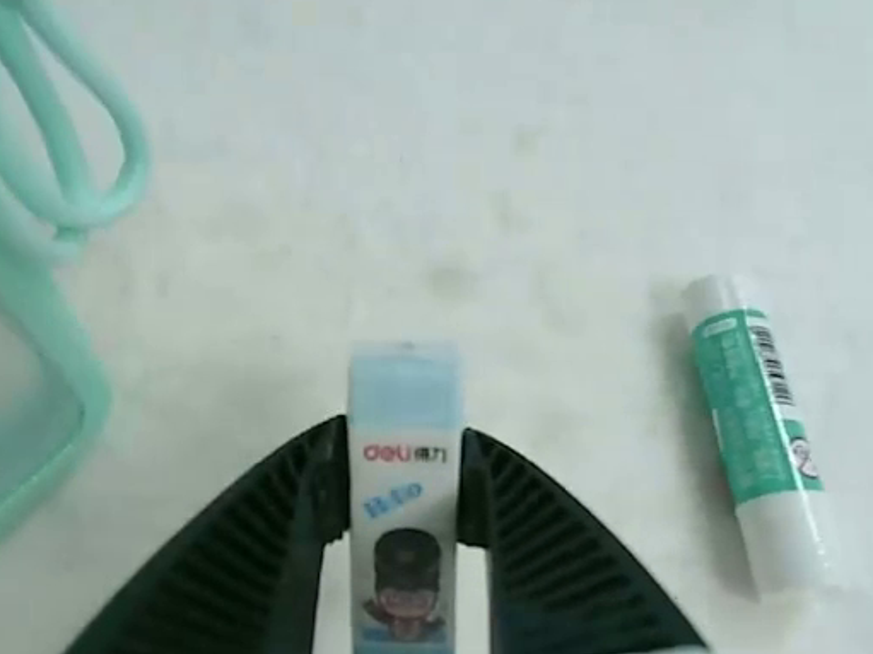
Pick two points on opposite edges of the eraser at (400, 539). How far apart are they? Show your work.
Physical size: about 1.7 cm
Edges: (351, 539), (457, 539)
Apparent size = 457 - 351 = 106 px
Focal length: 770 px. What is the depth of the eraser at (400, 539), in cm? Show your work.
Distance from the camera = focal length * physical size / apparent size = 770 * 1.7 / 106 = 12.3 cm
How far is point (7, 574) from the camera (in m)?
0.174
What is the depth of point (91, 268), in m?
0.217
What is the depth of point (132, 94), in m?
0.252
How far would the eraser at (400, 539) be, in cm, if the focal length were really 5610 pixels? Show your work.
Distance from the camera = focal length * physical size / apparent size = 5610 * 1.7 / 106 = 90.0 cm
